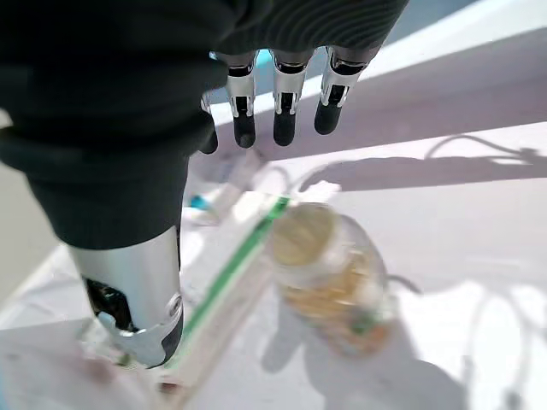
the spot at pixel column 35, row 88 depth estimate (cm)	4.1
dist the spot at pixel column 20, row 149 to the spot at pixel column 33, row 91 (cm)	1.1
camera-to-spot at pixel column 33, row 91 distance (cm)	4.2
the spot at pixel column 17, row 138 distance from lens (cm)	4.7
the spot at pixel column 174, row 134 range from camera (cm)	5.4
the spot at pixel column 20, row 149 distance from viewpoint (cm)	4.7
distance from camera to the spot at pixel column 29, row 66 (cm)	4.1
